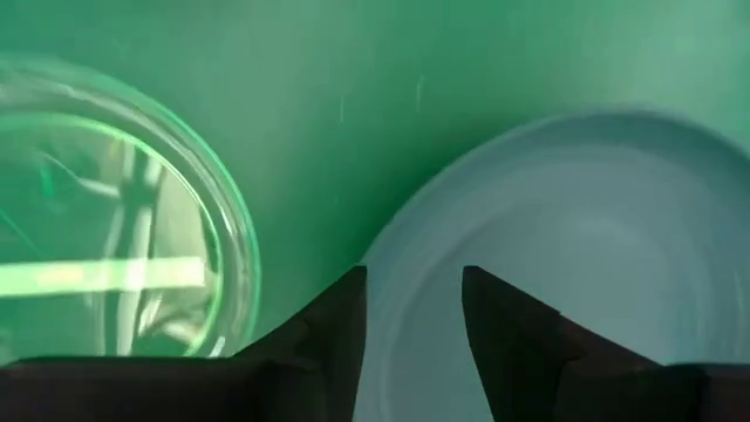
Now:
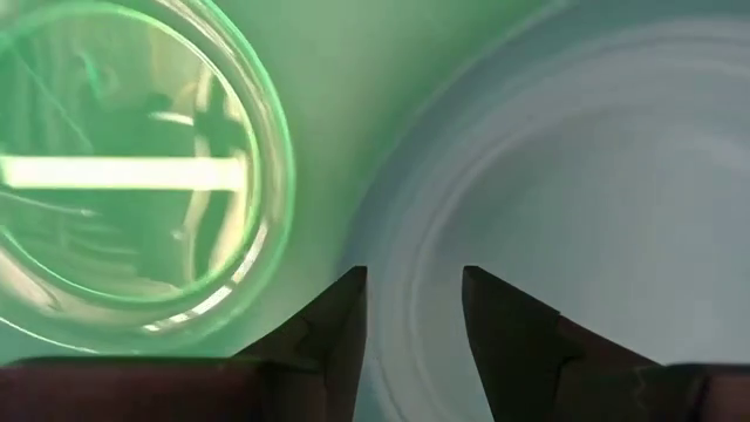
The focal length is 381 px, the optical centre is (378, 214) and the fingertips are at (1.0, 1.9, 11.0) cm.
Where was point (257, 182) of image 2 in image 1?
[217, 283]
